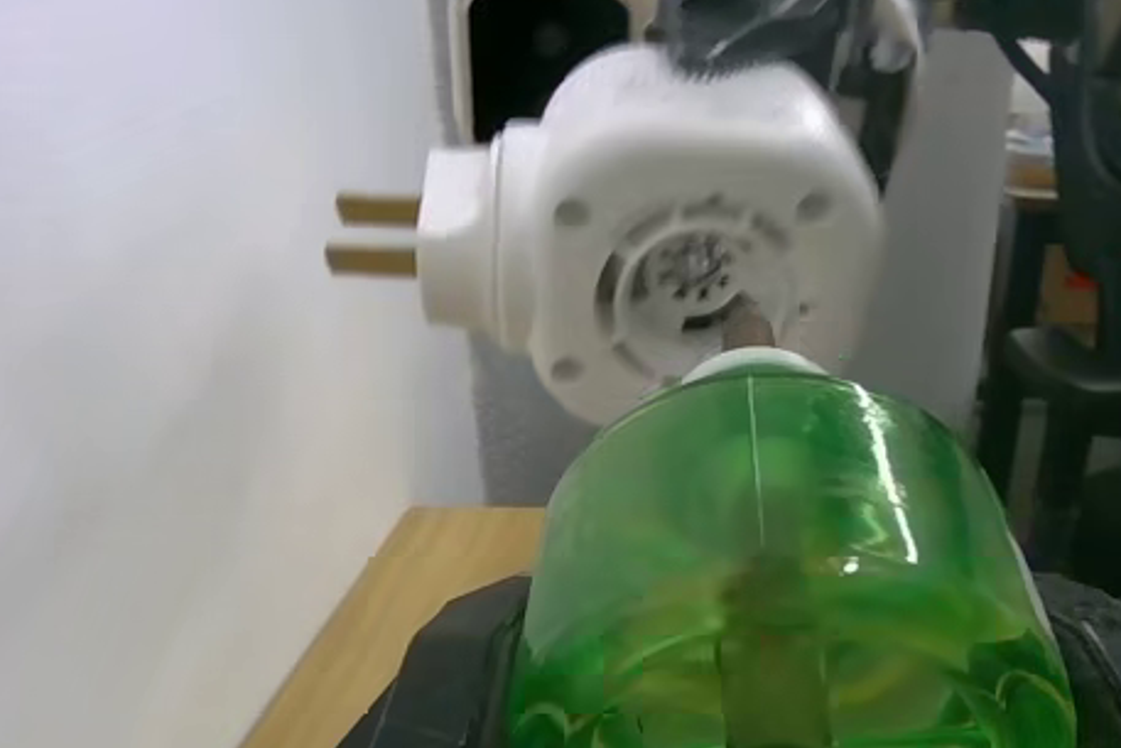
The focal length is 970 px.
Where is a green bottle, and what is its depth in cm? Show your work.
Pixel: (793, 712)
Opposite edges: (534, 589), (1070, 708)
Size in pixels = sqrt((1070 - 534)^2 + (708 - 589)^2) = 549 px
True size ≈ 4.1 cm
Distance from the camera = focal length * true size / size in pixels = 970 * 4.1 / 549 = 7.2 cm
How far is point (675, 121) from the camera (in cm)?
13.0
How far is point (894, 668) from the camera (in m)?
0.068
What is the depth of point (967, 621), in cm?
6.6
